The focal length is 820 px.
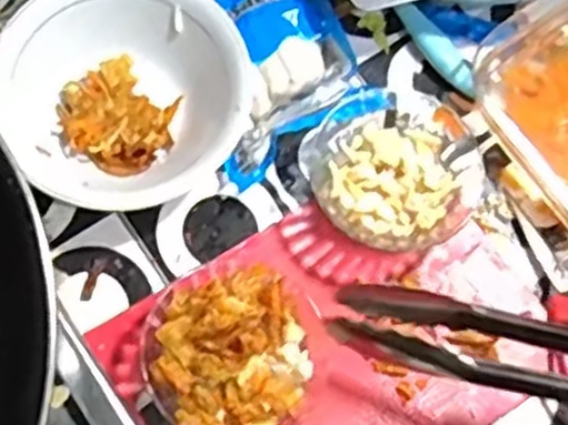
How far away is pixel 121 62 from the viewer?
56.7 cm

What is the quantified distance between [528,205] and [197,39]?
0.256m

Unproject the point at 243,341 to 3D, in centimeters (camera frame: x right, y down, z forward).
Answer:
(-2.3, 7.4, 47.6)

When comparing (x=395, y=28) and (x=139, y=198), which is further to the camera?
(x=395, y=28)

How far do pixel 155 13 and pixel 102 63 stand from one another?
51 mm

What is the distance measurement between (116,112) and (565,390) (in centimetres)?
32.3

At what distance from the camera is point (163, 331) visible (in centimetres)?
48.5

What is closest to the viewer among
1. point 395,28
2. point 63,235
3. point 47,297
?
point 47,297

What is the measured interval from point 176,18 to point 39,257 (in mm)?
289

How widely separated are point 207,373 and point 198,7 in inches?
9.55

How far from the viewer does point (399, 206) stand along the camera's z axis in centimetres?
54.4

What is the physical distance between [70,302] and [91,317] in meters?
0.017

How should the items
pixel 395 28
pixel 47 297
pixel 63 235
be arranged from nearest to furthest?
pixel 47 297, pixel 63 235, pixel 395 28

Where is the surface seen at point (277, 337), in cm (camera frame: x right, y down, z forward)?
(-0.4, 7.5, 49.5)

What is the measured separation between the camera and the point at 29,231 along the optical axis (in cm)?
31.5

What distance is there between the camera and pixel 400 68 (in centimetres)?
60.8

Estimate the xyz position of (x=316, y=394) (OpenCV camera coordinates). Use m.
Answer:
(0.020, 0.116, 0.531)

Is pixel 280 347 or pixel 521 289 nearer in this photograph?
pixel 280 347

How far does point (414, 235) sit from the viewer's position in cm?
52.8

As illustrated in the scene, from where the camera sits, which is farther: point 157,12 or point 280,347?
point 157,12

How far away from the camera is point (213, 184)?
0.567 meters

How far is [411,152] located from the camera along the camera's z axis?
551mm

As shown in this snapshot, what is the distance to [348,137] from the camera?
55.6 centimetres
